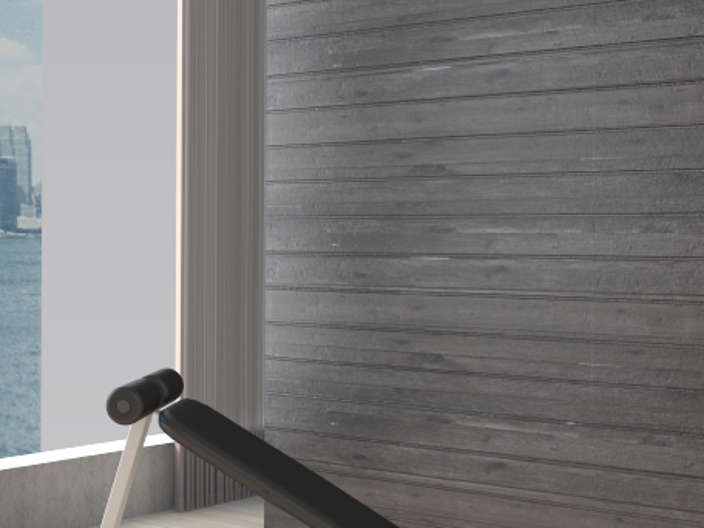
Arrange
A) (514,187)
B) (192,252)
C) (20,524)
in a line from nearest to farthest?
(514,187) → (20,524) → (192,252)

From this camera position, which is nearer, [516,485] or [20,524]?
[516,485]

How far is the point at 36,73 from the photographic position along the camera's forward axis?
33516 mm

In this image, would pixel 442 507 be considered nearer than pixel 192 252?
Yes

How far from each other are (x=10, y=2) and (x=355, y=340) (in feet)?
100

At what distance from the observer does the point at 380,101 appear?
463cm

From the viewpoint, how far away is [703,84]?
3.99 meters

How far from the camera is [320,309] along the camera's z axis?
4785mm

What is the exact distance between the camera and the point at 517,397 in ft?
14.3

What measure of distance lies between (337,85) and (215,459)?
2.14 meters

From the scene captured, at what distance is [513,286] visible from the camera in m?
4.35

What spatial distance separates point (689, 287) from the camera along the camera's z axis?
402cm

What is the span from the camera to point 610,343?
13.7 ft

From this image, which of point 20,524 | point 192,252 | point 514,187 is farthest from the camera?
point 192,252

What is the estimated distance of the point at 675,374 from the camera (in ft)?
13.3

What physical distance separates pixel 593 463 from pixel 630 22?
1318mm

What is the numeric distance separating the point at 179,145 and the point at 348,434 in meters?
1.33

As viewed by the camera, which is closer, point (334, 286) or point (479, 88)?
point (479, 88)

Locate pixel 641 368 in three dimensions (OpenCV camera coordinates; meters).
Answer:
(0.84, 0.30, 4.11)

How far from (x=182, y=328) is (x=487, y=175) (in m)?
1.46

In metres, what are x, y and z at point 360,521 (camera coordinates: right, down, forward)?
(0.02, 0.56, 3.00)

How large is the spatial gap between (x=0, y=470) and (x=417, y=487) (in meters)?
1.42

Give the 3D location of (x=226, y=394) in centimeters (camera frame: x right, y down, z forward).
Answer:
(-50, 52, 546)
